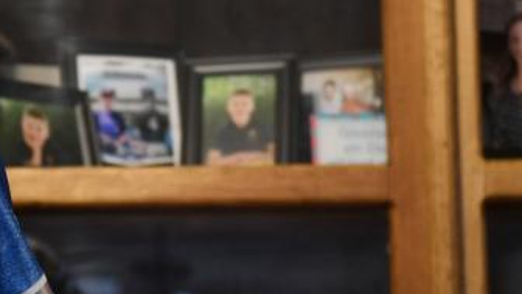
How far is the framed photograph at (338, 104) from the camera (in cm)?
218.4
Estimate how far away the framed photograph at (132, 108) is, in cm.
223.4
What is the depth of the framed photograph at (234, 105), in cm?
221.7
